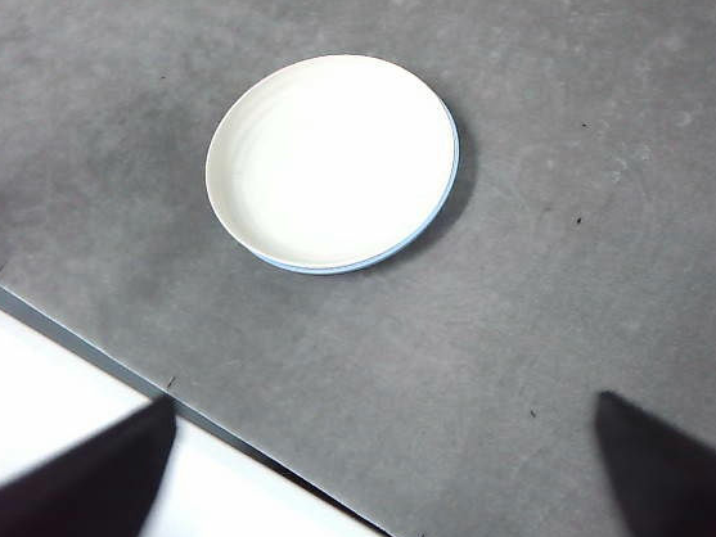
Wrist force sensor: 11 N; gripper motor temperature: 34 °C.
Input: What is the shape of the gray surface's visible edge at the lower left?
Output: The visible edge is straight.
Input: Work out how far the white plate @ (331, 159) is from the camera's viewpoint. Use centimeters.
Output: 49.0 centimeters.
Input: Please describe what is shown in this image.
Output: The image shows a white plate with a blue outer edge resting on a mottled gray surface, with dark, blurred gripper fingers visible at the lower corners.
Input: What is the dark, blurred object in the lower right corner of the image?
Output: It appears to be one of the gripper's fingers.
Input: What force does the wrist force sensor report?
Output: 11 N
